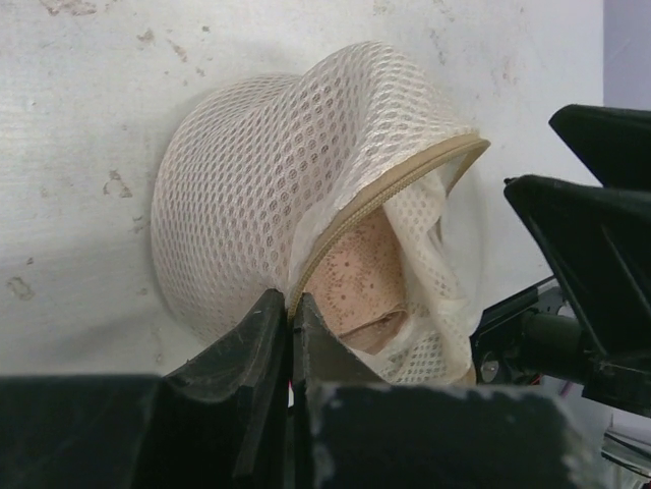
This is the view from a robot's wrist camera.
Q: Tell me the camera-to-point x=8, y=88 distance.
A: Close to 6.8 inches.
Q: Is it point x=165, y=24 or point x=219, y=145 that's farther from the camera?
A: Looks like point x=165, y=24.
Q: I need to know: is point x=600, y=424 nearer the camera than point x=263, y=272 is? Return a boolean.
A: false
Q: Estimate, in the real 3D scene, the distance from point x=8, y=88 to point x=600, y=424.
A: Approximately 31.3 inches.
